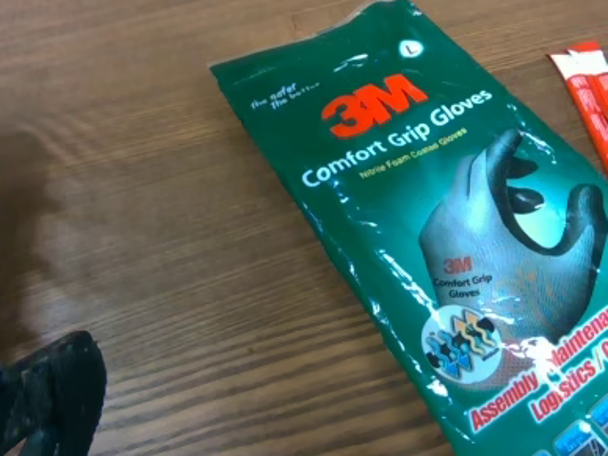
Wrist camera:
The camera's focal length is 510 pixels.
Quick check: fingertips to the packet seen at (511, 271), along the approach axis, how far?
10.6 centimetres
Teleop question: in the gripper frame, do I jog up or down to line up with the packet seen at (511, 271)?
down
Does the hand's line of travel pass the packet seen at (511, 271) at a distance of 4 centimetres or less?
no
